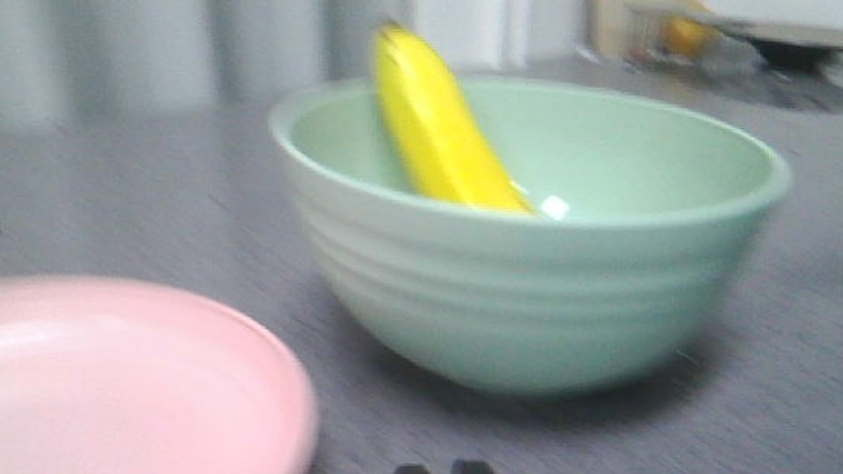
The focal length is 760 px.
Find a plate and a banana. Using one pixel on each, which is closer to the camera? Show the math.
Plate: pixel (134, 422), depth ≈ 27.2 cm
Banana: pixel (451, 162), depth ≈ 34.3 cm
Compare the depths: 27.2 < 34.3
Closer to the camera: plate
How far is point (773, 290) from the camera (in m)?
0.438
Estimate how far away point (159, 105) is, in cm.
65.3
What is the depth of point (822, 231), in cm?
53.5
